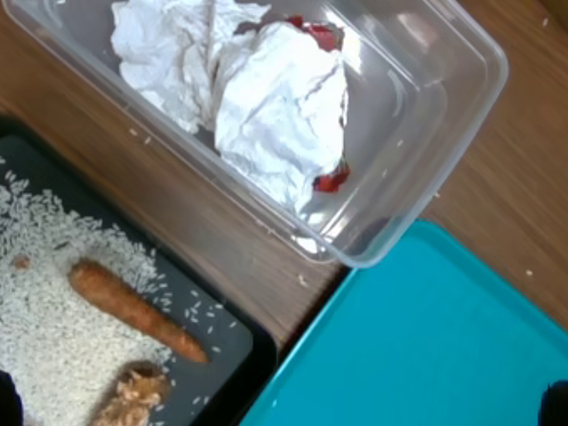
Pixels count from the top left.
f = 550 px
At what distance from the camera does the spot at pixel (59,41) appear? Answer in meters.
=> 0.365
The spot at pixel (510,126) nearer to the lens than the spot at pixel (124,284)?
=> No
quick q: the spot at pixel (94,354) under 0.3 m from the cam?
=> No
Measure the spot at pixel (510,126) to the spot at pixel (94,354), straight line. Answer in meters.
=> 0.403
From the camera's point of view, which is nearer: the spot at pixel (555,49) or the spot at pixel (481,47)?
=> spot at pixel (481,47)
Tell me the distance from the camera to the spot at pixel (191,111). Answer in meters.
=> 0.405
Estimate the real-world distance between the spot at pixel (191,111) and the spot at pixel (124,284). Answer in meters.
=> 0.137
